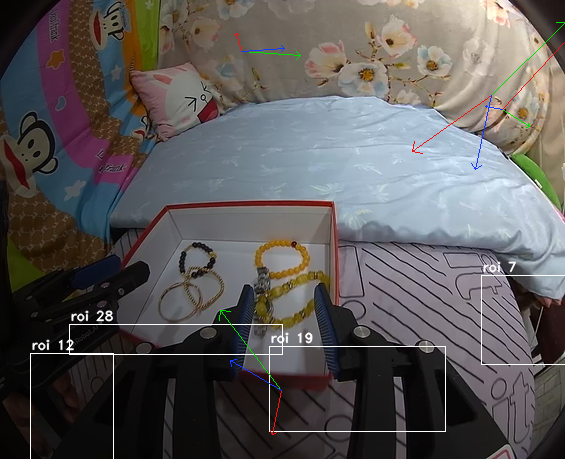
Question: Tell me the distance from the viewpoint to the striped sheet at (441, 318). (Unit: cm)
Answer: Roughly 17.7 centimetres.

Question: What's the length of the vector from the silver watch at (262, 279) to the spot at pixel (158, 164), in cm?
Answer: I get 46.6 centimetres.

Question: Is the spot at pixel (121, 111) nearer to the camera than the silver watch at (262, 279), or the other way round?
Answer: The silver watch at (262, 279).

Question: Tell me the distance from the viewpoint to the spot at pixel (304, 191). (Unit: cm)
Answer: That's 31.5 centimetres.

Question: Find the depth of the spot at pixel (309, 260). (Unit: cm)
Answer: I'd estimate 26.3 centimetres.

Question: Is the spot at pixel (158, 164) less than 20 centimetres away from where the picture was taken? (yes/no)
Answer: No

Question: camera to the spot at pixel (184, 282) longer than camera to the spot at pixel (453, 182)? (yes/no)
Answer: No

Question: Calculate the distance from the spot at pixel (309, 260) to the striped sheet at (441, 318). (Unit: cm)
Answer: 17.2 centimetres

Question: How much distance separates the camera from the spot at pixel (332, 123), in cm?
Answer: I'd say 60.1 centimetres.

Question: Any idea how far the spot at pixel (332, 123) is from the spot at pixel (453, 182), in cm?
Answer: Straight line: 41.6 centimetres.

